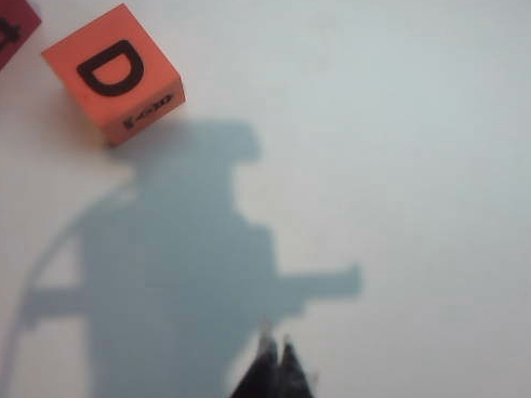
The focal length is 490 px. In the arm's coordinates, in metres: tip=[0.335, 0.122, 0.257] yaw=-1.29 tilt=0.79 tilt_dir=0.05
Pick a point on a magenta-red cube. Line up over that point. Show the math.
Magenta-red cube: pixel (4, 20)
Where the gripper would land: (230, 294)
Gap right in the picture ~ -0.135 m
Gap up in the picture ~ 0.148 m
Picture right, in the arm's axes = (cos(yaw), sin(yaw)) = (cos(-1.29), sin(-1.29)) = (0.277, -0.961)
Picture up, in the arm's axes = (-sin(yaw), cos(yaw)) = (0.961, 0.277)
Move = gap right * picture right + gap up * picture up = -0.135 * (0.277, -0.961) + 0.148 * (0.961, 0.277) = (0.105, 0.171) m
New position = tip + move = (0.335, 0.122) + (0.105, 0.171) = (0.440, 0.293) m
Distance to move = sqrt(0.105**2 + 0.171**2) = 0.201 m
Already lined up (within 0.02 m)? 0.201 >= 0.02, so no
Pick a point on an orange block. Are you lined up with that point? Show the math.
Orange block: pixel (109, 64)
Where the gripper would land: (230, 294)
Gap right in the picture ~ -0.075 m
Gap up in the picture ~ 0.123 m
Picture right, in the arm's axes = (cos(yaw), sin(yaw)) = (cos(-1.29), sin(-1.29)) = (0.277, -0.961)
Picture up, in the arm's axes = (-sin(yaw), cos(yaw)) = (0.961, 0.277)
Move = gap right * picture right + gap up * picture up = -0.075 * (0.277, -0.961) + 0.123 * (0.961, 0.277) = (0.097, 0.106) m
New position = tip + move = (0.335, 0.122) + (0.097, 0.106) = (0.432, 0.228) m
Distance to move = sqrt(0.097**2 + 0.106**2) = 0.144 m
Lined up (within 0.02 m)? 0.144 >= 0.02, so no
